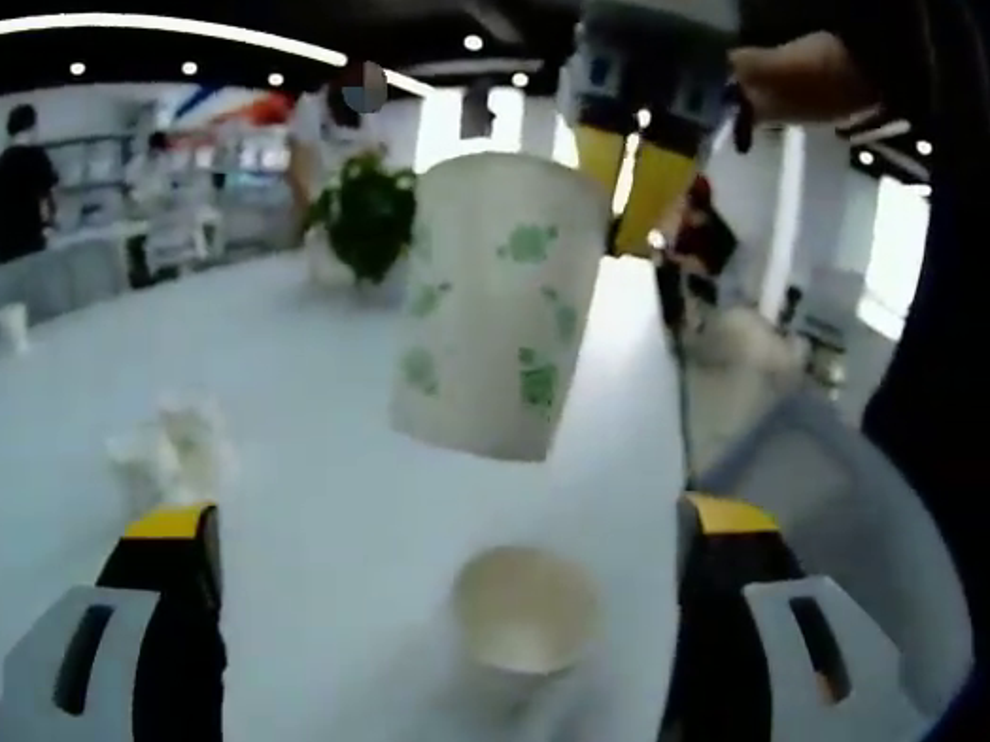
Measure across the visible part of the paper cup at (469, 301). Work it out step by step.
Actual span ~ 5.0 cm
Opposite edges: (406, 293), (584, 316)
Span in the image = sqrt((584 - 406)**2 + (316 - 293)**2) = 179 px
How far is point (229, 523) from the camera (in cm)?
27.5
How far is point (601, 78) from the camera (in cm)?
13.5
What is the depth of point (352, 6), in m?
2.815
